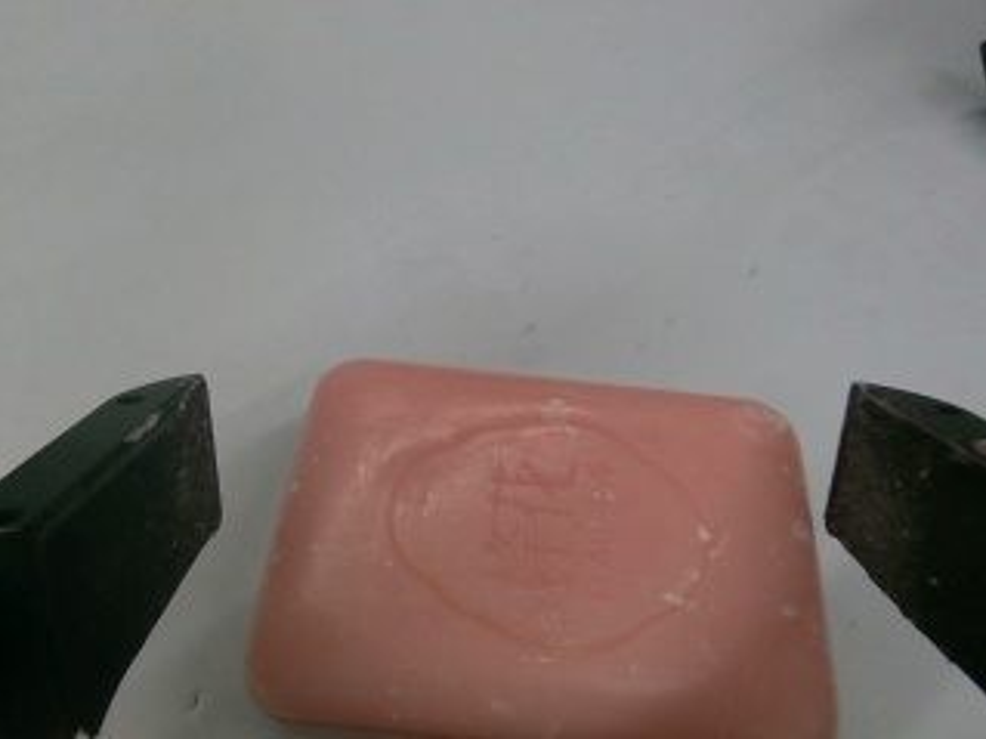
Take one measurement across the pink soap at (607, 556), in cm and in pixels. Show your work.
True span ~ 7.3 cm
Edges: (274, 544), (815, 565)
Span in the image = sqrt((815 - 274)**2 + (565 - 544)**2) = 541 px
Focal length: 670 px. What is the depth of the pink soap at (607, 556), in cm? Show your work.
Depth = focal length * true span / span in the image = 670 * 7.3 / 541 = 9.0 cm
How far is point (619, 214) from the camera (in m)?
0.157
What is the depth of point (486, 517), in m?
0.091
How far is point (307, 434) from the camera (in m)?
0.101
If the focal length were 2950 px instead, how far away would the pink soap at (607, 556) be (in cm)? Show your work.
Depth = focal length * true span / span in the image = 2950 * 7.3 / 541 = 39.8 cm
